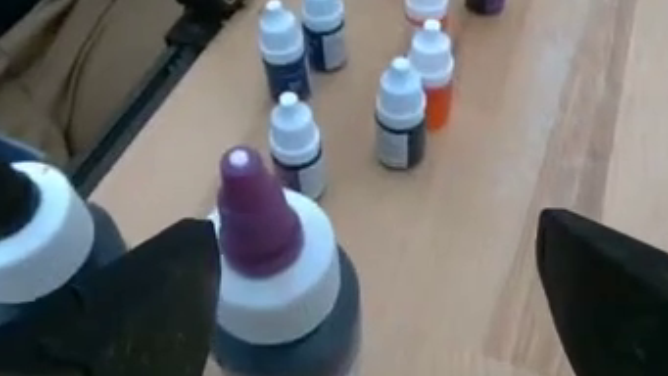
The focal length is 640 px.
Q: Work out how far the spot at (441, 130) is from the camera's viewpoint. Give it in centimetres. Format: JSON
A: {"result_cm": 25.9}
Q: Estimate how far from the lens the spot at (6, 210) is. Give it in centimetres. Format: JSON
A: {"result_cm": 12.1}
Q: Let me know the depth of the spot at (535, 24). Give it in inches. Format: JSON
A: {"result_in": 11.6}
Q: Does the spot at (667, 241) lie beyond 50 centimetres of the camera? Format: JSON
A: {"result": false}
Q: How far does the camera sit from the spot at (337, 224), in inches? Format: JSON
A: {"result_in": 9.3}
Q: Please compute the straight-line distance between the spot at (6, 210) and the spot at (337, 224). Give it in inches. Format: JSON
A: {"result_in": 5.2}
